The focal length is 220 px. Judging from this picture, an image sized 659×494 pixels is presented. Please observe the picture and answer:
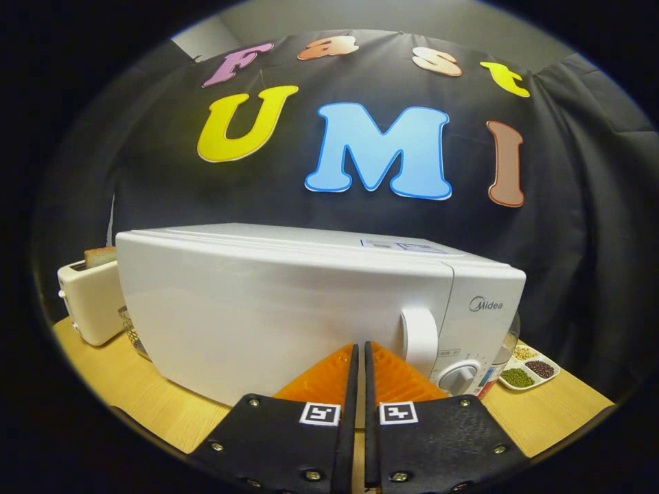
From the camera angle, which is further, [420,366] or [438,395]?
[420,366]

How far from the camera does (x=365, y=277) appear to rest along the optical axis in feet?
0.419

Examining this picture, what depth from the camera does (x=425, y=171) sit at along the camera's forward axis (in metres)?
0.457

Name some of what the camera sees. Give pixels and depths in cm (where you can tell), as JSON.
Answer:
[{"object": "cream toaster", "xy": [90, 295]}, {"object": "table", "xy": [124, 384]}, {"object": "round knob", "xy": [458, 378], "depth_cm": 12.7}, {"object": "clear jar", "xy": [509, 347]}, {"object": "wire basket", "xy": [130, 331]}, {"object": "white microwave", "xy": [289, 302], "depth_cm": 13.4}]

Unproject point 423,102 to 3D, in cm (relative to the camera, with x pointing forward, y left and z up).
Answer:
(44.2, -22.9, 45.2)

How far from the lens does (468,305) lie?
12.5 cm

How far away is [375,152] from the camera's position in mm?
469

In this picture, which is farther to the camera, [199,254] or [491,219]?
[491,219]

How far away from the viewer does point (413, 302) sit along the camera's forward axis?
0.128 meters

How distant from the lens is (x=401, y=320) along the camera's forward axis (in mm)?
130

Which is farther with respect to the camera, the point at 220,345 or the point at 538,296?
the point at 538,296

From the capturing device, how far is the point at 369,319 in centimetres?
13.1

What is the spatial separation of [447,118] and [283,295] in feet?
2.002

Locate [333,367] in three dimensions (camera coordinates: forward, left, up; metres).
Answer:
(0.104, 0.000, -0.073)

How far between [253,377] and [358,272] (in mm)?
135

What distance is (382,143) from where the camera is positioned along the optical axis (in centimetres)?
46.4

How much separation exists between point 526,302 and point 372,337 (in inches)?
25.36

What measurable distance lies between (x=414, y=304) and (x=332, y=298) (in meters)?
0.051
